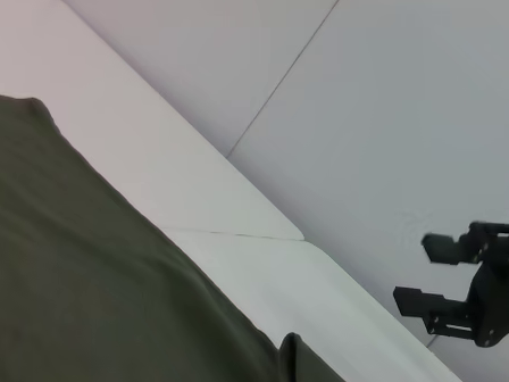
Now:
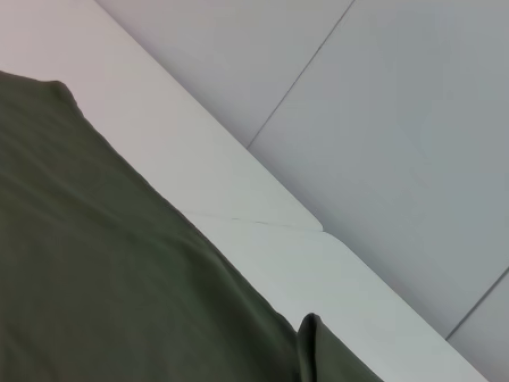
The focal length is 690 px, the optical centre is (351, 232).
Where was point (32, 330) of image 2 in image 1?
[11, 363]
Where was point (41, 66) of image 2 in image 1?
[17, 82]
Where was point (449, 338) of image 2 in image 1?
[430, 345]
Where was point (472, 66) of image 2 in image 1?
[449, 75]
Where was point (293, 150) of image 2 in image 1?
[273, 158]
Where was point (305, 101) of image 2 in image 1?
[284, 109]
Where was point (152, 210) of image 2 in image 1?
[131, 230]
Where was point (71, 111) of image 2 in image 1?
[48, 129]
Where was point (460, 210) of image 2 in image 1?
[440, 218]
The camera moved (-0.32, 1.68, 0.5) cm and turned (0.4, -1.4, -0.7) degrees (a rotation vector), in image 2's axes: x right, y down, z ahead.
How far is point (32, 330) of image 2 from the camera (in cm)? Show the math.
Match in image 1: (11, 363)
Lens distortion: small
Corrected for the turn = (11, 363) rotated by (-0.4, 1.4, 0.7) degrees = (30, 362)
Shift in y = 362 - 330 = 32 px
Pixels from centre = 362 - 232 = 130 px
Depth = (focal length × move down - pixels from centre × move ahead) / shift = (690 × 1.68 - 130 × 0.5) / 32 = (1159.2 - 65) / 32 = 1094.2 / 32 = 34.2 cm
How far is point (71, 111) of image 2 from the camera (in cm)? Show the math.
Match in image 1: (48, 129)
Lens distortion: small
Corrected for the turn = (48, 129) rotated by (-0.4, 1.4, 0.7) degrees = (69, 131)
Shift in y = 131 - 111 = 20 px
Pixels from centre = 131 - 232 = -101 px
Depth = (focal length × move down - pixels from centre × move ahead) / shift = (690 × 1.68 - (-101) × 0.5) / 20 = (1159.2 - (-50.5)) / 20 = 1209.7 / 20 = 60.5 cm
